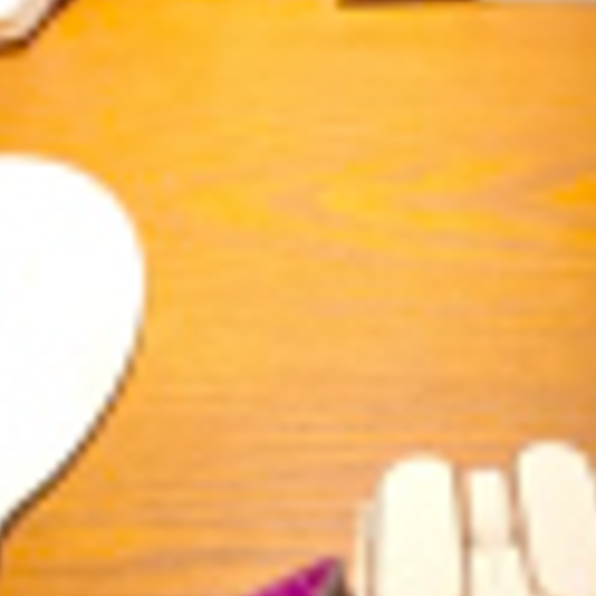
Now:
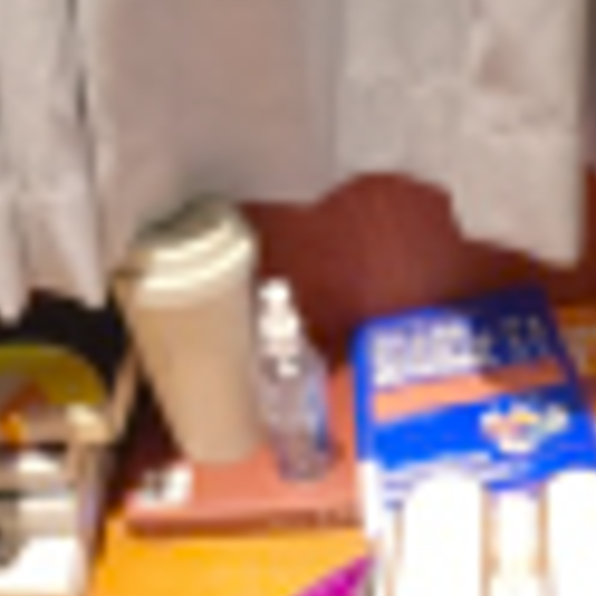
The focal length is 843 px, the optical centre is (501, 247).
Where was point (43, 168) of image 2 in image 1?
out of view
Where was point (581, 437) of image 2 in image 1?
out of view
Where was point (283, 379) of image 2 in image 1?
out of view
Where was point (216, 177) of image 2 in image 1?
out of view
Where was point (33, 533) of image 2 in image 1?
out of view
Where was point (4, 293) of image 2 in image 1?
out of view
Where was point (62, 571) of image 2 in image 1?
out of view
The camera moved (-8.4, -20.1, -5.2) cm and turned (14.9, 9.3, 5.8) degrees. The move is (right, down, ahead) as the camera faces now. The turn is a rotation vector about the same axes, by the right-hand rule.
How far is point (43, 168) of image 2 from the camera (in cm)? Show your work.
Match in image 1: out of view, so can't triangulate
Depth ≈ 35.9 cm
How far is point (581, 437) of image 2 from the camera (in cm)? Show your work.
Match in image 1: out of view, so can't triangulate
Depth ≈ 49.3 cm
